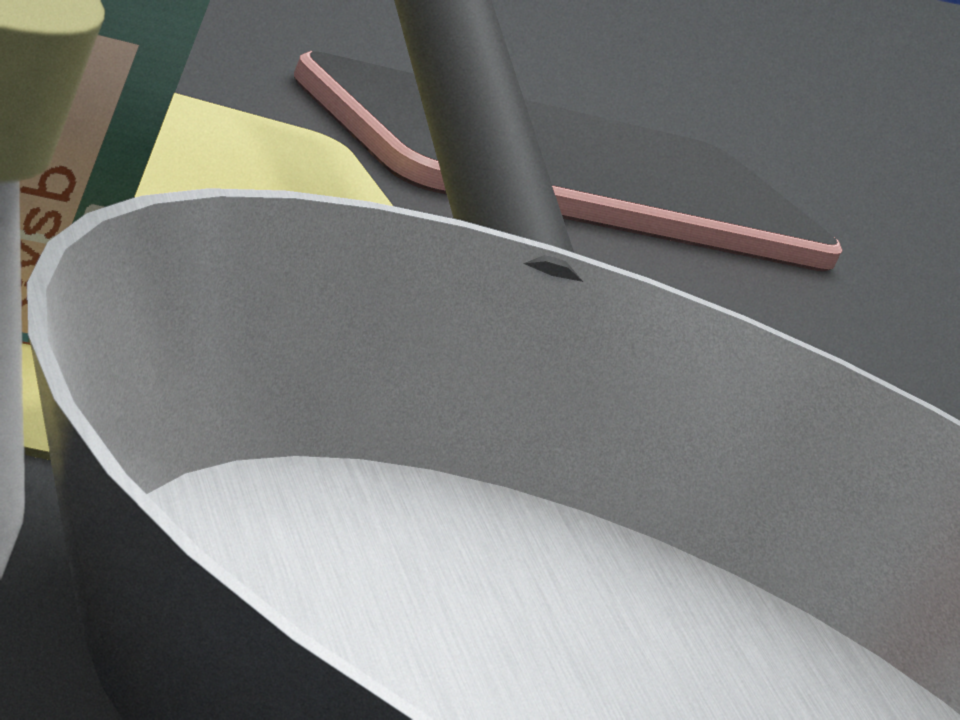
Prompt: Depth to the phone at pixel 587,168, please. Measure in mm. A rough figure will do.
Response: 808 millimetres

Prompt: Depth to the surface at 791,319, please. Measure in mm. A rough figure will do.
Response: 783 millimetres

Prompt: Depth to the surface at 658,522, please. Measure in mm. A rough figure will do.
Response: 583 millimetres

